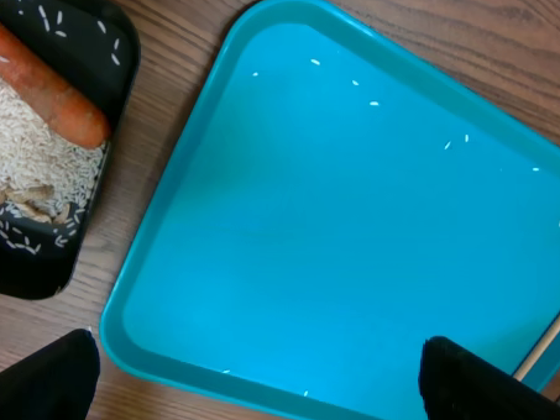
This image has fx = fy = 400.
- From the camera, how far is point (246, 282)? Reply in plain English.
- Point (246, 282) appears at a camera distance of 31.8 cm.
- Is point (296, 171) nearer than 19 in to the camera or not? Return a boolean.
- true
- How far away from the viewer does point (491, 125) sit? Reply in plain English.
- The depth of point (491, 125) is 30.7 cm.
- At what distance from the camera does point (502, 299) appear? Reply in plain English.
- The camera sees point (502, 299) at a depth of 37.5 cm.
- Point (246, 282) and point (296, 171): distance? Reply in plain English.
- From point (246, 282) to point (296, 171) it is 9.7 cm.
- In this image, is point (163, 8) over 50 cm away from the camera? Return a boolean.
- false
